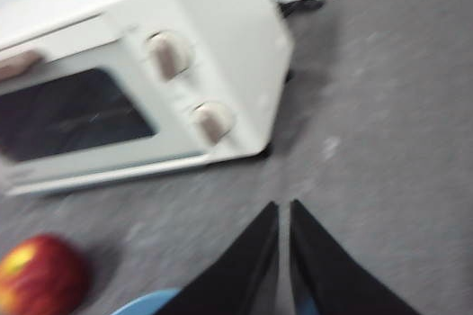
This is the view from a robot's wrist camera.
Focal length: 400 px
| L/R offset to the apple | Left by 20 cm. |
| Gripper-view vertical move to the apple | Down. |
